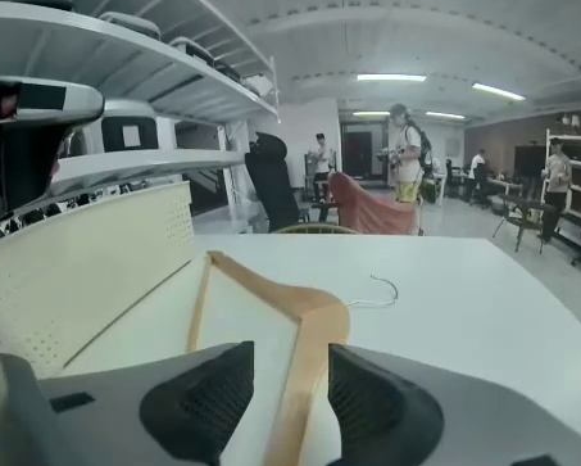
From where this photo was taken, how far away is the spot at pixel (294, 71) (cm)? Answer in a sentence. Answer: The distance between the lens and the spot at pixel (294, 71) is 311.8 centimetres.
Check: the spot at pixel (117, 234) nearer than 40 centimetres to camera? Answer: yes
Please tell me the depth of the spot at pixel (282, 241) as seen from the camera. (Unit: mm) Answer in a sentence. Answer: Along the camera's viewing axis, the spot at pixel (282, 241) is 396 millimetres out.
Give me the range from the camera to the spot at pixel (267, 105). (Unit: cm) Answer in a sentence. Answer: Measured from the camera, the spot at pixel (267, 105) is 140.8 centimetres away.
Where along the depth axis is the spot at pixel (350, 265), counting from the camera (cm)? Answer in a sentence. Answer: The camera sees the spot at pixel (350, 265) at a depth of 28.2 centimetres.
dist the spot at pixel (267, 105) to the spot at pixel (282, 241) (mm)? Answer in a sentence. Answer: The estimated distance from the spot at pixel (282, 241) to the spot at pixel (267, 105) is 1453 millimetres.
